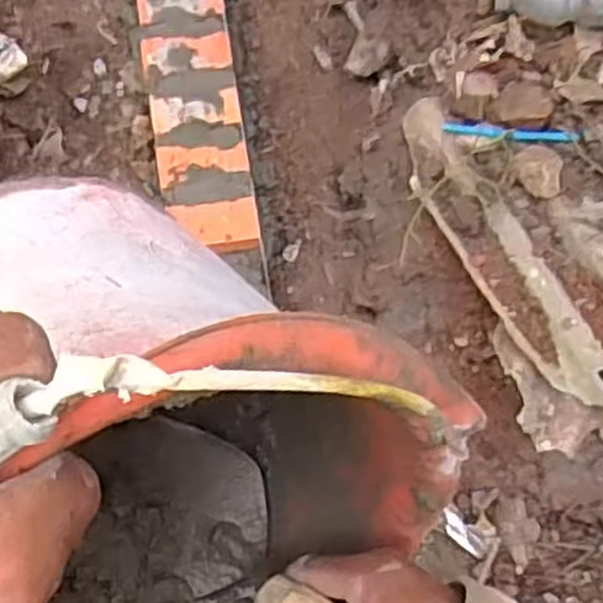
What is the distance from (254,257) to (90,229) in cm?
105.8

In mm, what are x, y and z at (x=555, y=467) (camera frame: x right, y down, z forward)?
(340, 226, 1150)

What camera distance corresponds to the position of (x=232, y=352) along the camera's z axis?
0.778 feet

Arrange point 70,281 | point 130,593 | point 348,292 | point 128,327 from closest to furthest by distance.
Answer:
1. point 128,327
2. point 70,281
3. point 130,593
4. point 348,292

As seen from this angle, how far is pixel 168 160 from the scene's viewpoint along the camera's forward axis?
1405 mm

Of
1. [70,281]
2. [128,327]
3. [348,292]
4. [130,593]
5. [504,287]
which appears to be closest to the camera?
[128,327]

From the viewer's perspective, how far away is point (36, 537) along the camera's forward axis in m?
0.192

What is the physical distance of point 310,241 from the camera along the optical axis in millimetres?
1465

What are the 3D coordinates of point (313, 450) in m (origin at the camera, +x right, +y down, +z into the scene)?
(0.007, 0.082, 0.458)

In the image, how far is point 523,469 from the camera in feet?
3.916

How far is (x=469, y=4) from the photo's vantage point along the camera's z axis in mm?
1235

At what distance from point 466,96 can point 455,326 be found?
307 mm

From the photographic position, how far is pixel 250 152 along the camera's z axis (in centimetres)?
145.0

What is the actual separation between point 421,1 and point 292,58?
0.309 metres

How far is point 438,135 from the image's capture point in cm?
118.4

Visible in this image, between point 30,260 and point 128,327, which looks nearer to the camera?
point 128,327

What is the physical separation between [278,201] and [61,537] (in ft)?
4.239

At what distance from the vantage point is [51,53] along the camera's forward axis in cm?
152.9

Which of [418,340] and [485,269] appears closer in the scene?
[485,269]

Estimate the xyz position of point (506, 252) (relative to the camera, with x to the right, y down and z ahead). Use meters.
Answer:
(0.252, -0.058, 1.090)

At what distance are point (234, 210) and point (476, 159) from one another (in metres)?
0.423

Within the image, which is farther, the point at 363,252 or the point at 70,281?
the point at 363,252

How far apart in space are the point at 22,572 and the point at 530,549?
3.567 feet
